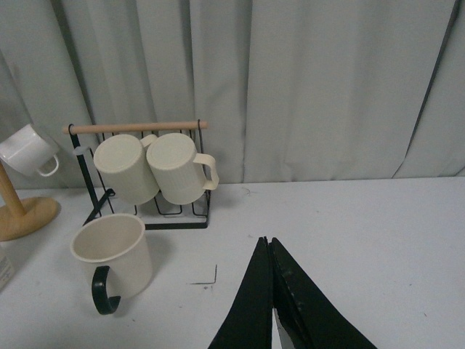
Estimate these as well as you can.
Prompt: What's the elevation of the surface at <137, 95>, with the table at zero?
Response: approximately 21.0 cm

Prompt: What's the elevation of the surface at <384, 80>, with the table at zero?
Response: approximately 22.6 cm

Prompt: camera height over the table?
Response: approximately 34.4 cm

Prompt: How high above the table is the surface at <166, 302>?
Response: approximately 0.0 cm

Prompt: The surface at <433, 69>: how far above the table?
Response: approximately 24.4 cm

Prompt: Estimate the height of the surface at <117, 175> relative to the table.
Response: approximately 13.5 cm

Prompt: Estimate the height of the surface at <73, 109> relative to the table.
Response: approximately 18.6 cm

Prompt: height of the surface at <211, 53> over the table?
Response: approximately 27.8 cm

